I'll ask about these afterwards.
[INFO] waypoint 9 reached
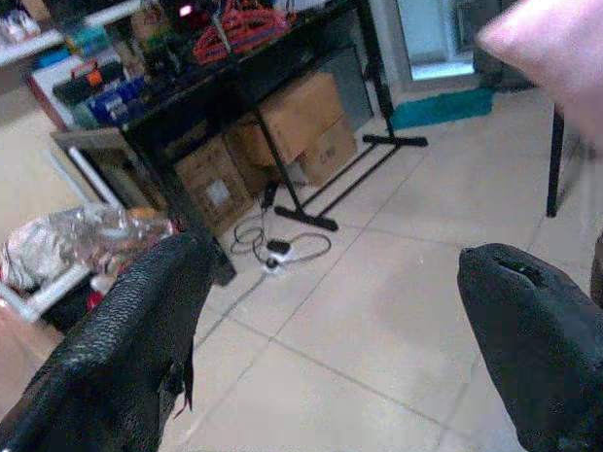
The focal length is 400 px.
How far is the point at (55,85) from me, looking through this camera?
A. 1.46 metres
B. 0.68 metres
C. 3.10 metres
A.
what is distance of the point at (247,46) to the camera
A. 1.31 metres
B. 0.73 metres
A.
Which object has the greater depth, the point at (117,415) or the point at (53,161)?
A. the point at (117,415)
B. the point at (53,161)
B.
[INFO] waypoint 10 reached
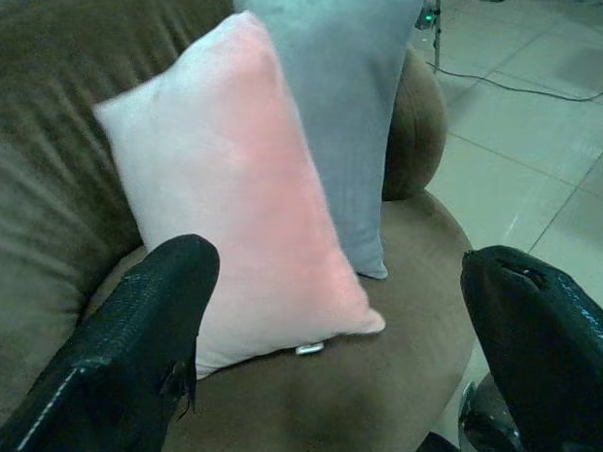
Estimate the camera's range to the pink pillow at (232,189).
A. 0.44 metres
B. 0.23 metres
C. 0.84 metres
A.
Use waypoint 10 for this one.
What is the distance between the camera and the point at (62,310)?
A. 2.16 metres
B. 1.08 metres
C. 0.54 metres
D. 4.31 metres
C.
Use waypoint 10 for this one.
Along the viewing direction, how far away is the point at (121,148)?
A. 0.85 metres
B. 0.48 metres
B.
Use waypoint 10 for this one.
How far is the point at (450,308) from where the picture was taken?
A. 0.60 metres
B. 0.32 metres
A.
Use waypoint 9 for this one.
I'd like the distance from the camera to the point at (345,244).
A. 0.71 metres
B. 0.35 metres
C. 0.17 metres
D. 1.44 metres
D.
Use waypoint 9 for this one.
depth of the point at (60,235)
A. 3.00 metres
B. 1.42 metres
B.
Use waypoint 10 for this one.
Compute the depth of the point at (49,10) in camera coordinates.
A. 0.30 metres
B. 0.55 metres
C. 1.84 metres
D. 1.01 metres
B.
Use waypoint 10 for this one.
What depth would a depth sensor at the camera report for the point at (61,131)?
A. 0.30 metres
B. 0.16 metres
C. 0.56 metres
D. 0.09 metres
C.
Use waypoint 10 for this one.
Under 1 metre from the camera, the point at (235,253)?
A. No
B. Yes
B.
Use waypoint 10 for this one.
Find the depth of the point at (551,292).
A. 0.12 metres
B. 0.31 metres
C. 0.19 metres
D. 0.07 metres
D.
